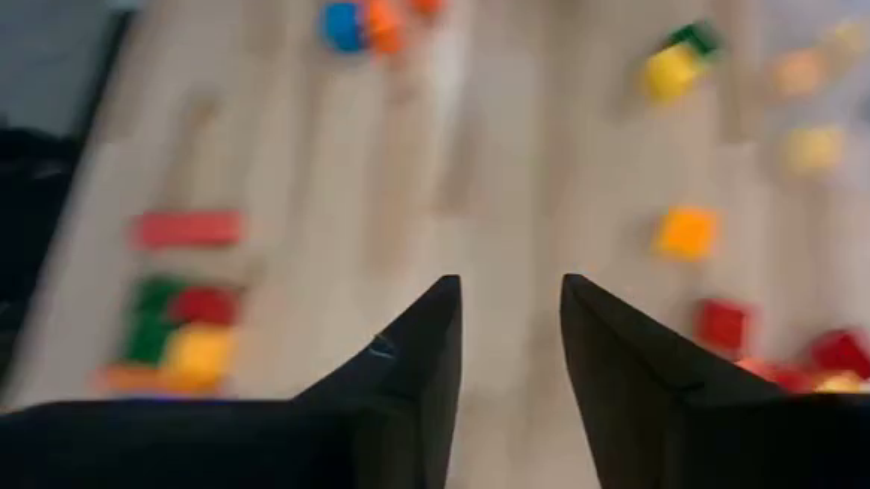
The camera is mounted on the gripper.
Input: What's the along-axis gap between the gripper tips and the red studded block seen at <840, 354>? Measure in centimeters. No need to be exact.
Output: Approximately 17 cm
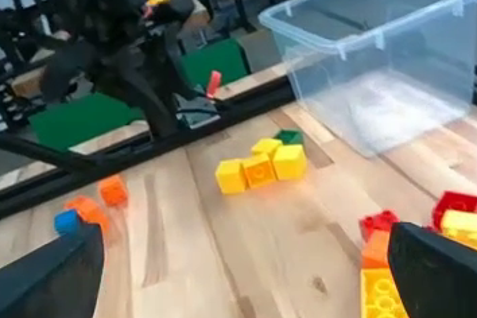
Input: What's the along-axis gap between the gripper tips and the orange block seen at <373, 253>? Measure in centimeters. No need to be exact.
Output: Approximately 21 cm
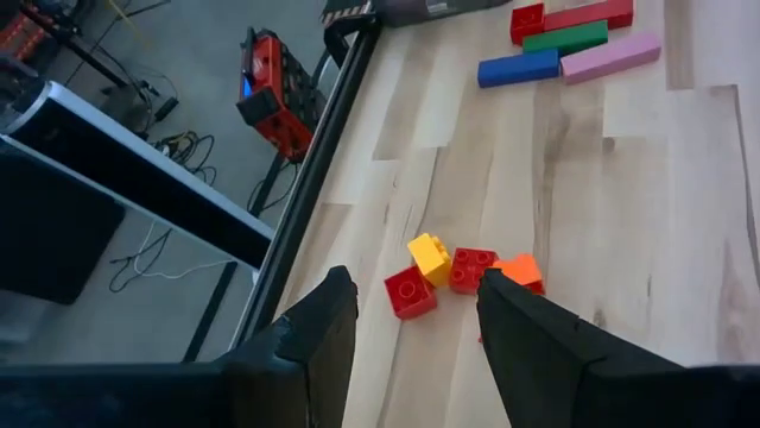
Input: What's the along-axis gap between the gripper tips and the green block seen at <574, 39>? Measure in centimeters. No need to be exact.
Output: Approximately 30 cm
